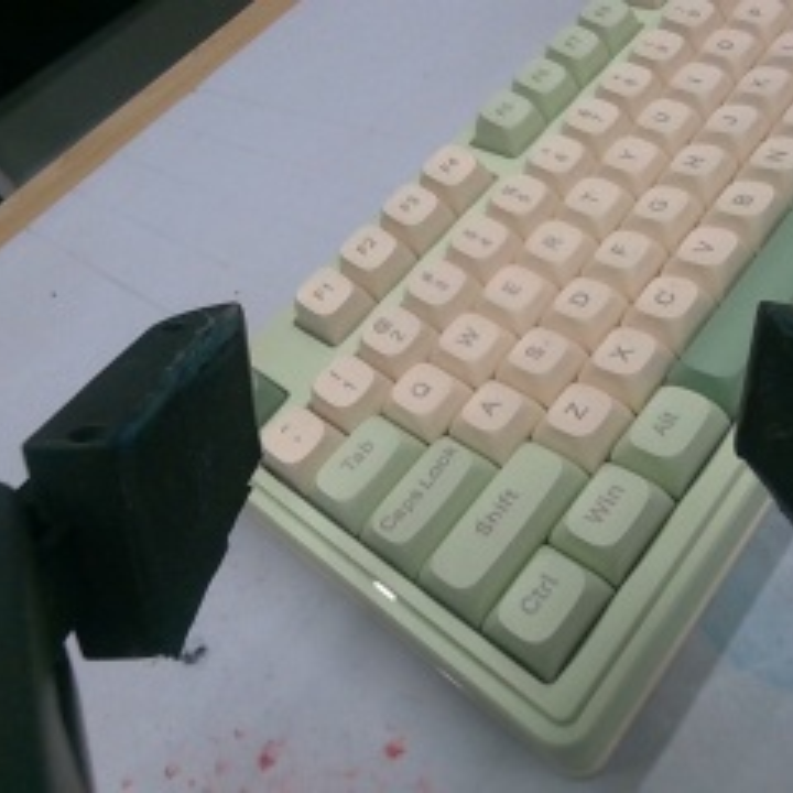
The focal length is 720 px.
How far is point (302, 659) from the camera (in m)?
0.182
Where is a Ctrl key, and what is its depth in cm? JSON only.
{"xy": [553, 603], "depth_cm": 14.1}
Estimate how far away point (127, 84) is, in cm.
154.6
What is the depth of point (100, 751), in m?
0.183
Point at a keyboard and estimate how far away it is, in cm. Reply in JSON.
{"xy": [721, 156], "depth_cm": 19.8}
